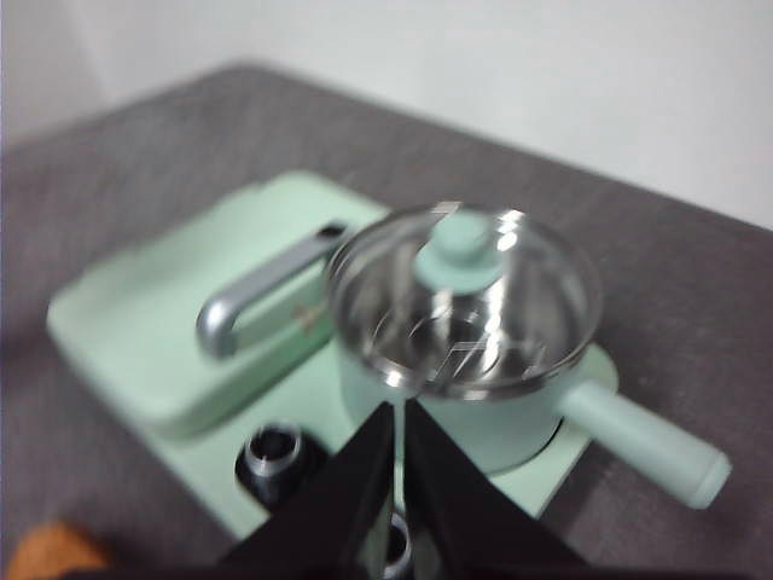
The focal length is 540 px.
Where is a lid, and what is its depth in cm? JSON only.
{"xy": [439, 323], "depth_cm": 38.1}
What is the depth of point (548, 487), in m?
0.33
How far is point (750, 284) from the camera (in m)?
0.53
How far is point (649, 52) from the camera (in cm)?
58.5
